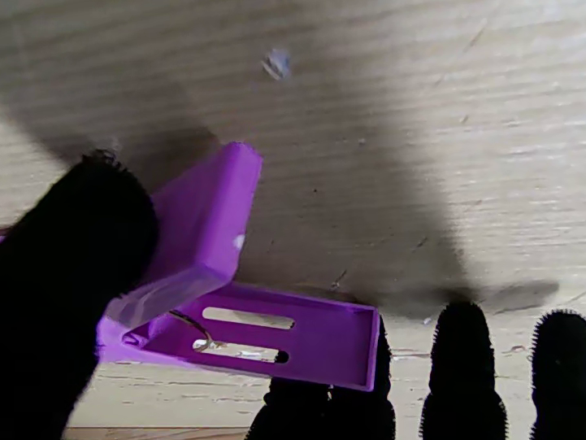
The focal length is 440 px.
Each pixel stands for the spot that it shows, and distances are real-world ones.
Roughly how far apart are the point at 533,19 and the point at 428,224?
5.6 centimetres

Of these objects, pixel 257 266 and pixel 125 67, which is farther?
pixel 257 266

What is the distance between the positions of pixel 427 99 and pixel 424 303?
0.284ft

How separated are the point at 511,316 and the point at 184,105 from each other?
127mm

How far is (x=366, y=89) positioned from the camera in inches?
3.24

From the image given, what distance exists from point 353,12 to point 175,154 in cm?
5.2

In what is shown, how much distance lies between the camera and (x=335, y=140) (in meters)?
0.094

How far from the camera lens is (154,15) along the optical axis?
0.076 m

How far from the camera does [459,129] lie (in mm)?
87

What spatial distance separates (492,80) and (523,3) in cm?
1.4

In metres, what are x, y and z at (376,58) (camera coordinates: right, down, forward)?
(0.014, -0.028, 0.077)

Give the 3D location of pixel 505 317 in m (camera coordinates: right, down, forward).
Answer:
(0.075, 0.034, 0.151)

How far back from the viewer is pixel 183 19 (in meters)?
0.076

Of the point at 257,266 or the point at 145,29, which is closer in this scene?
the point at 145,29

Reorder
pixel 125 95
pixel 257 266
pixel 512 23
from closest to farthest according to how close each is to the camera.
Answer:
pixel 512 23
pixel 125 95
pixel 257 266

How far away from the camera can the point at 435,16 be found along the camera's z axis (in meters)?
0.070

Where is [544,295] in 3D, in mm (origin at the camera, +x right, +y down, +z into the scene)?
(79, 24, 136)

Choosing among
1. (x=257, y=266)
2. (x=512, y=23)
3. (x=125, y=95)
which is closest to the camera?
(x=512, y=23)

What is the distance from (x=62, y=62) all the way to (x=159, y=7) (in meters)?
0.025

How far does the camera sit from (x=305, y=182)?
10.6 cm

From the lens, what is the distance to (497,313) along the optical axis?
0.487 ft

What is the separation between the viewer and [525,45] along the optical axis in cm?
7.2

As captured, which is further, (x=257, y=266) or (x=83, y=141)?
(x=257, y=266)
